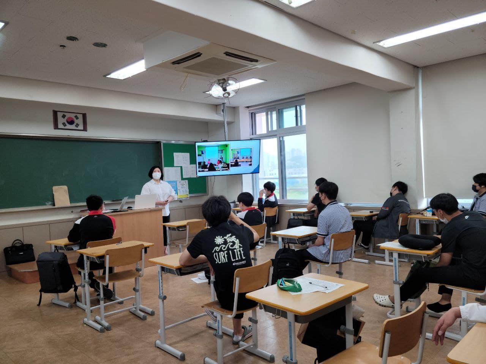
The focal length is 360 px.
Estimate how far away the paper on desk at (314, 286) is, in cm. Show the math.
Endpoints: (290, 292), (343, 285)
True span ≈ 32.3 cm
Span in the image = √((343 − 290)² + (292 − 285)²) = 53 px
Depth = focal length × true span ÷ span in the image = 360 × 32.3 ÷ 53 = 219.4 cm
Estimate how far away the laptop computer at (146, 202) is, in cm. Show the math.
Endpoints: (134, 202), (156, 202)
True span ≈ 35.5 cm
Span in the image = 156 − 134 = 22 px
Depth = focal length × true span ÷ span in the image = 360 × 35.5 ÷ 22 = 580.9 cm
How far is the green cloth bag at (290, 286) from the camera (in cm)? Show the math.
Endpoints: (276, 284), (301, 286)
True span ≈ 14.6 cm
Span in the image = √((301 − 276)² + (286 − 284)²) = 25 px
Depth = focal length × true span ÷ span in the image = 360 × 14.6 ÷ 25 = 210.2 cm
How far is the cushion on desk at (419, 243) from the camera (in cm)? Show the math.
Endpoints: (398, 240), (440, 243)
True span ≈ 36.9 cm
Span in the image = √((440 − 398)² + (243 − 240)²) = 42 px
Depth = focal length × true span ÷ span in the image = 360 × 36.9 ÷ 42 = 316.3 cm
